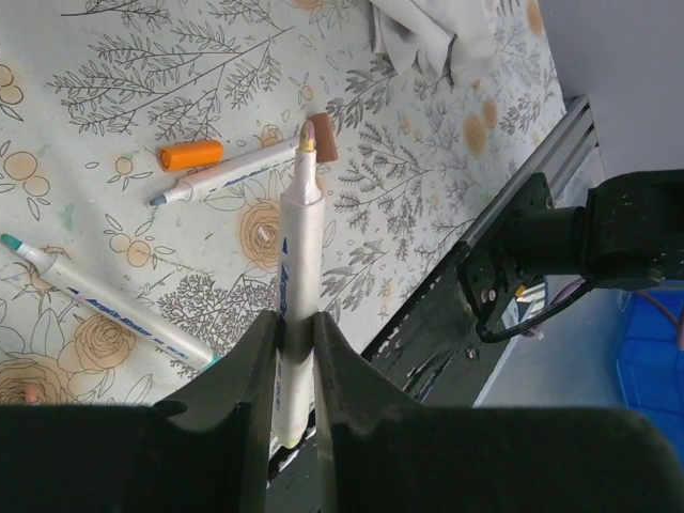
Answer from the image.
Give me the depth of pixel (224,423). (Unit: millimetres) No need to be exact. Digits only. Answer: 59
Which of pixel (173,80) or pixel (543,212) is the shorter distance from the camera? Answer: pixel (173,80)
what is distance of pixel (166,137) to the camera
(Unit: millimetres) No need to be exact. Digits only. Answer: 224
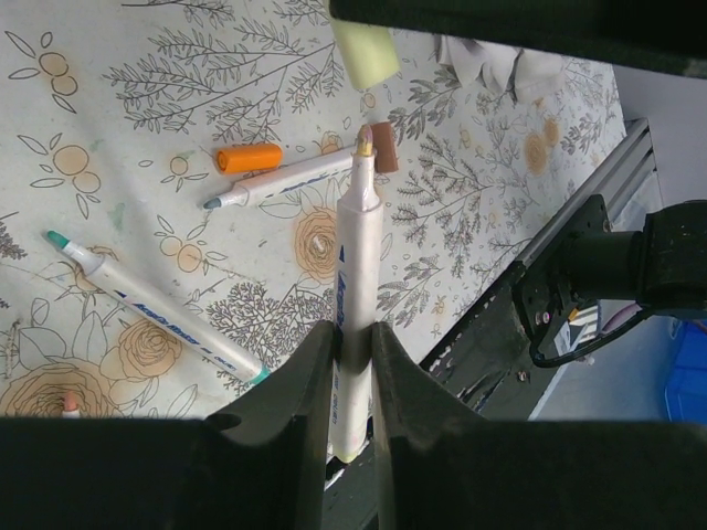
Give me the depth of pixel (340,41). (Unit: millimetres) No need to be exact. Digits only. Answer: 106
Which of pixel (139,297) or pixel (519,56) is the shorter distance from the camera? Answer: pixel (139,297)
what is distance of pixel (571,207) to the camera
(Unit: millimetres) No need to be exact. Digits only. Answer: 474
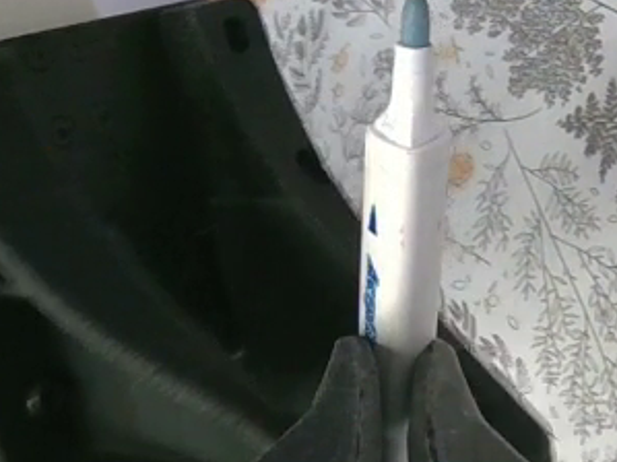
Give me the depth of pixel (572,335). (Unit: millimetres) No need to be exact. Digits only. Answer: 382
Which of pixel (401,203) or pixel (263,56) is the shorter distance from the camera? Answer: pixel (401,203)
what is distance of pixel (170,170) to the camera
(Unit: millimetres) No need to be exact. Digits only. Answer: 188
